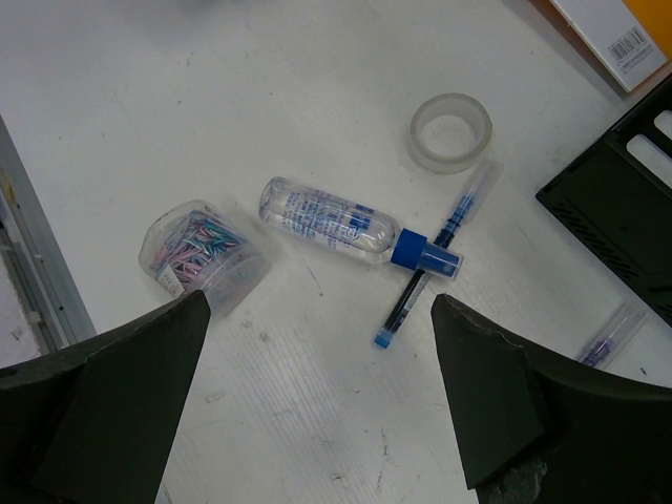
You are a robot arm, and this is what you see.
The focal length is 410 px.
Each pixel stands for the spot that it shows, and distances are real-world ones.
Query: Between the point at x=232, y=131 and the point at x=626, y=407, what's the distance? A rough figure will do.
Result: 30 centimeters
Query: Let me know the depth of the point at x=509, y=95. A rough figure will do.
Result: 28 centimeters
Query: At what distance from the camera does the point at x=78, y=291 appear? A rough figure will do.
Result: 30 centimeters
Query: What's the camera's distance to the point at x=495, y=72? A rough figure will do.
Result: 28 centimeters
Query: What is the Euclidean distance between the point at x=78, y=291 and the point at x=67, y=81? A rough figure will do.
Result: 17 centimeters
